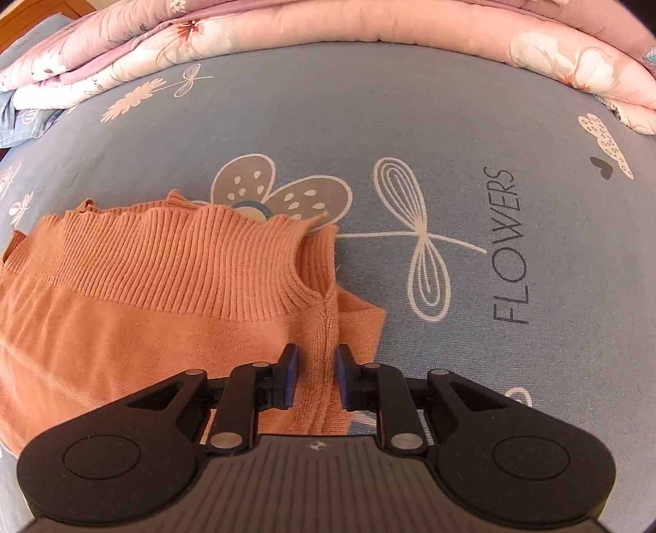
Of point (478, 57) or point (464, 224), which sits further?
point (478, 57)

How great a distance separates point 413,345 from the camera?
0.575 feet

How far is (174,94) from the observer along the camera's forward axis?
0.380 metres

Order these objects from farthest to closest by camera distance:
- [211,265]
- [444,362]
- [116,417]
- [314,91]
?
1. [314,91]
2. [211,265]
3. [444,362]
4. [116,417]

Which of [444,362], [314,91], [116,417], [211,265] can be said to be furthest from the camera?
[314,91]

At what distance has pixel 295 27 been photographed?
1.164 feet

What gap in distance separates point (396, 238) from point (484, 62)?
0.370m

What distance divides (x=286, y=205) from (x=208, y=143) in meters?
0.143

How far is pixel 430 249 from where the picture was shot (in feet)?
0.655

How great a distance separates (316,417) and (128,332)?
128 mm

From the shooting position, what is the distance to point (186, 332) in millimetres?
165

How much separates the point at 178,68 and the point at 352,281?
56.8 cm

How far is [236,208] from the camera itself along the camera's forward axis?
0.246 meters

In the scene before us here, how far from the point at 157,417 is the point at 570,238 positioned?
0.283 metres

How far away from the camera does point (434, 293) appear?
18.6 centimetres

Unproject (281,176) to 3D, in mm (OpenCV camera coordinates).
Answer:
(-33, -92, 253)

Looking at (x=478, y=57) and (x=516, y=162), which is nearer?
(x=516, y=162)

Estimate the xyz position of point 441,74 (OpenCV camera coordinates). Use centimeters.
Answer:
(15.7, -26.9, 30.4)

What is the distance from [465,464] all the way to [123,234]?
277 millimetres

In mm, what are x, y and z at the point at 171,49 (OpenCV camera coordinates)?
(-282, -444, 405)

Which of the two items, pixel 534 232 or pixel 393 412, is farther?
pixel 534 232

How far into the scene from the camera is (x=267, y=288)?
0.173 metres

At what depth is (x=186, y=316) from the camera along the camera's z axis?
0.576 feet
